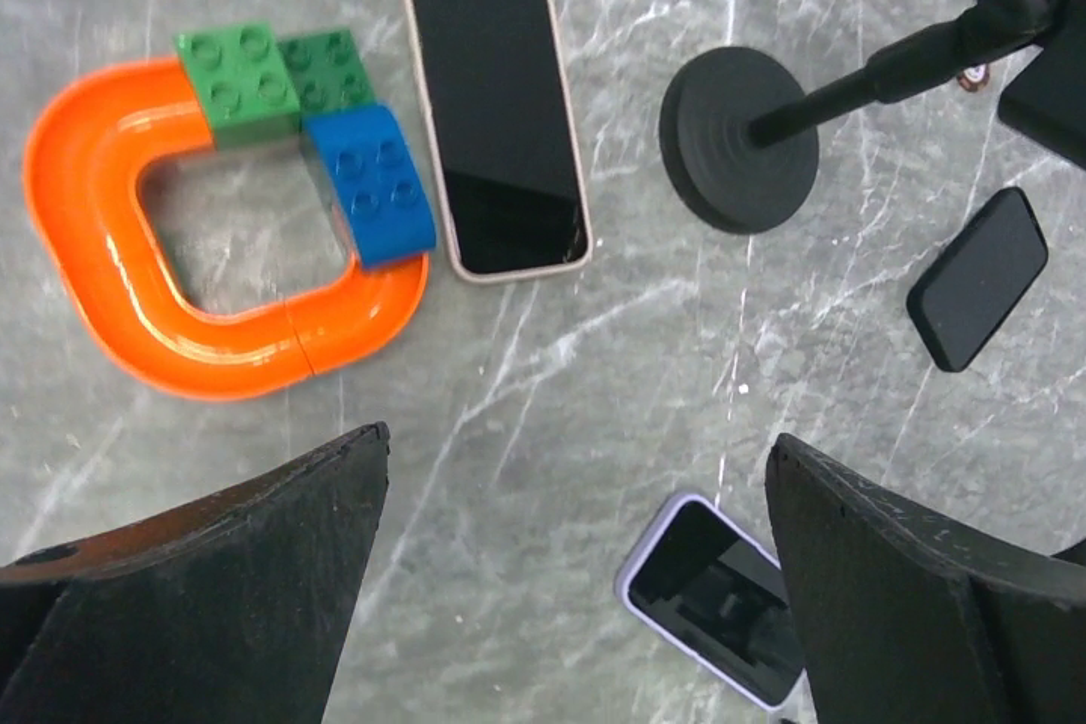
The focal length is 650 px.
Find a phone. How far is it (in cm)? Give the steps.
Location: (484, 46)
Endpoints: (430, 145), (573, 121)
Size in pixels = √((573 − 430)² + (145 − 121)²) = 145 px
Physical size ≈ 7.5 cm
Distance = focal length × physical size / size in pixels = 650 × 7.5 / 145 = 33.6 cm
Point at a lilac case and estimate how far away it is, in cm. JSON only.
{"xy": [681, 498], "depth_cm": 37.8}
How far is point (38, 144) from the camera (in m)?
0.222
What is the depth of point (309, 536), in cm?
11.0
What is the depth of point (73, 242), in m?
0.227
